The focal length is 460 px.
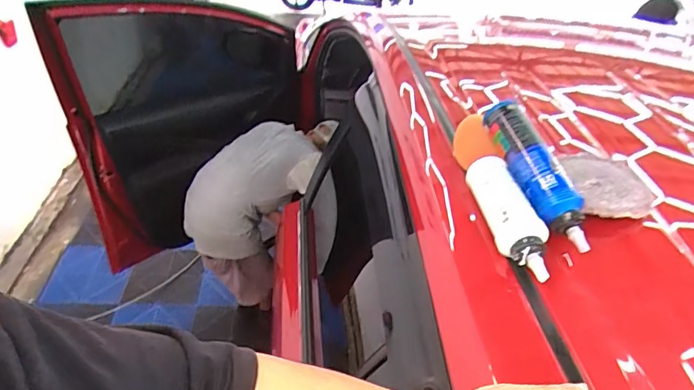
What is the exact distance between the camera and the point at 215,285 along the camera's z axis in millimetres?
2818

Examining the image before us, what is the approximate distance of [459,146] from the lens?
0.768 meters

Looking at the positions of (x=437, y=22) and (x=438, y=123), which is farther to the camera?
(x=438, y=123)

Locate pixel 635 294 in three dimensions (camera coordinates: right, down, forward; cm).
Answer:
(133.0, 46.0, 214.0)

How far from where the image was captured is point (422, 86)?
238.7 centimetres

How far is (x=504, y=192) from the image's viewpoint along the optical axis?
611 mm

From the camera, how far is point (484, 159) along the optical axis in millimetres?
666

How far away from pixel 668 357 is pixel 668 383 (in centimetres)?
12.2

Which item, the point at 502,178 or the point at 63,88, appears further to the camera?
the point at 63,88

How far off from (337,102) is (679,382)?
1.983 meters

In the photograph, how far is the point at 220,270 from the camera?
2099 millimetres

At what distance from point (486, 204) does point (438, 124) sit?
7.313ft

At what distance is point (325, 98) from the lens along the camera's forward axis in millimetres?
2241

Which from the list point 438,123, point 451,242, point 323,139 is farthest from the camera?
point 438,123

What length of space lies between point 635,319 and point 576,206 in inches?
78.87

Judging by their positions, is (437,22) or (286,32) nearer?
(437,22)

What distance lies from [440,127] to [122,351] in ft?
8.756

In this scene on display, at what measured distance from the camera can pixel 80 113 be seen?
66.69 inches

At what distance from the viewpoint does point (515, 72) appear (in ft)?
8.502

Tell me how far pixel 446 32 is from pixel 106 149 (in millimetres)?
1563

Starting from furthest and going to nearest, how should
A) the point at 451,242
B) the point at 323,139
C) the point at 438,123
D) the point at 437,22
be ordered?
the point at 438,123
the point at 451,242
the point at 323,139
the point at 437,22

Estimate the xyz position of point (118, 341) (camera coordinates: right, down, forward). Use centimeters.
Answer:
(-14.5, 9.3, 29.5)

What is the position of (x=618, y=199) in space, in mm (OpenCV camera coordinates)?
(383, 7, 656)
